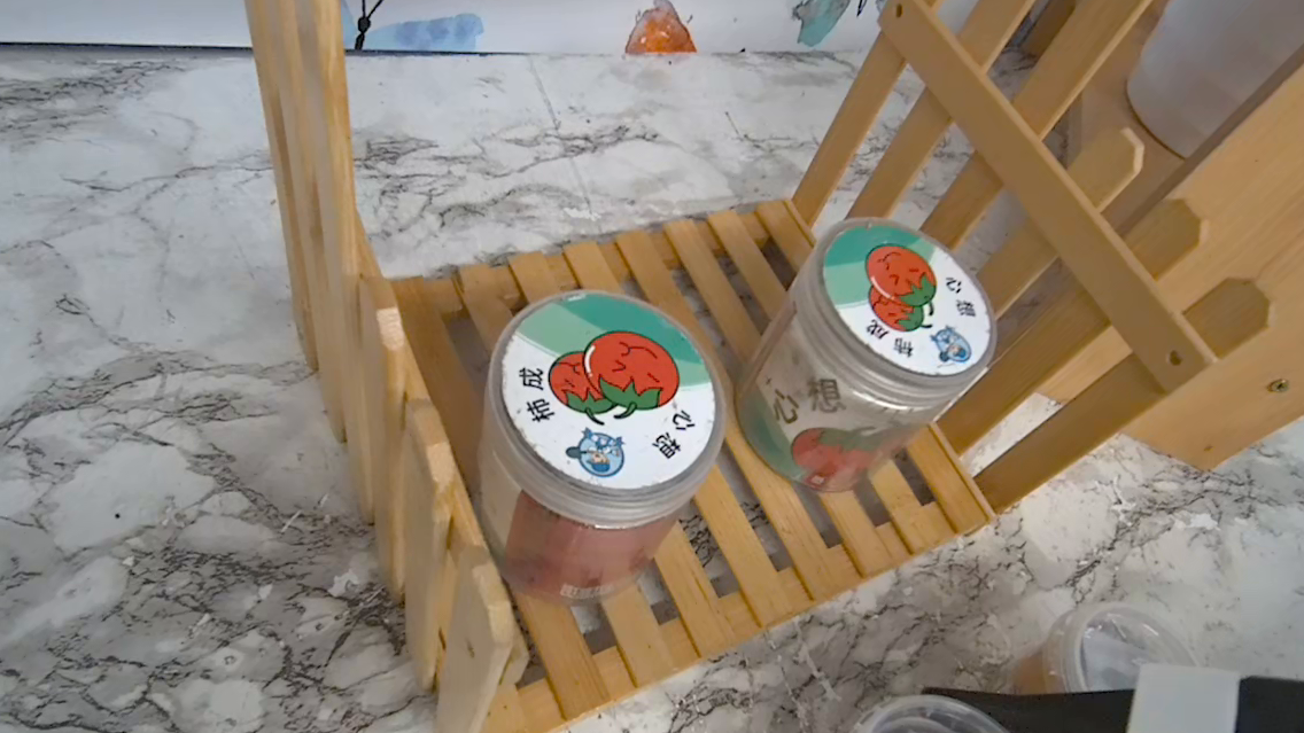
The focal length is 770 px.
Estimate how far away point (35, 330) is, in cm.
33.5
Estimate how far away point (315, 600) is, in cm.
31.3
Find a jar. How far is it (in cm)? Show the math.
Location: (602, 395)
Edges: (483, 439), (716, 455)
Apparent span = √((716 - 483)² + (455 - 439)²) = 234 px
True span ≈ 7.7 cm
Depth = focal length · true span / apparent span = 770 · 7.7 / 234 = 25.3 cm
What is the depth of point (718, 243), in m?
0.440
